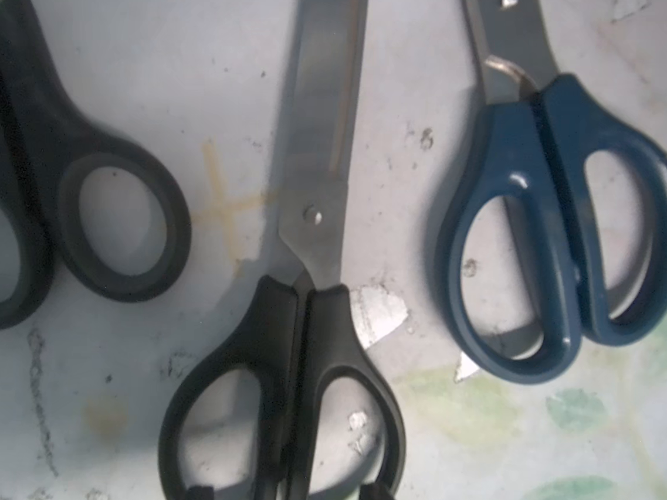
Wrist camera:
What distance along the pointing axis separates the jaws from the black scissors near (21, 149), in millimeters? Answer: The black scissors near (21, 149) is 31mm ahead.
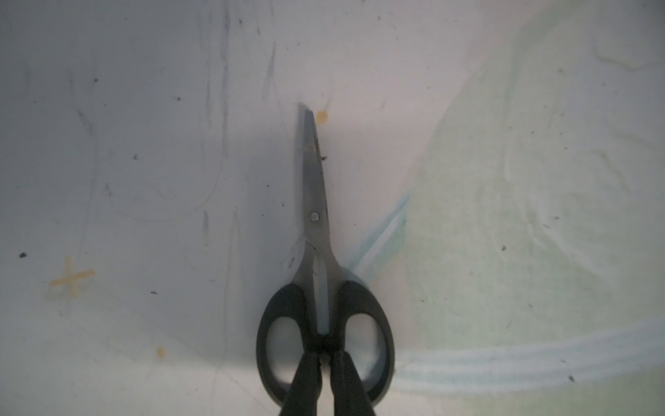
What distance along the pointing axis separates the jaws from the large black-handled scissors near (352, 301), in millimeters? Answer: The large black-handled scissors near (352, 301) is 10mm ahead.
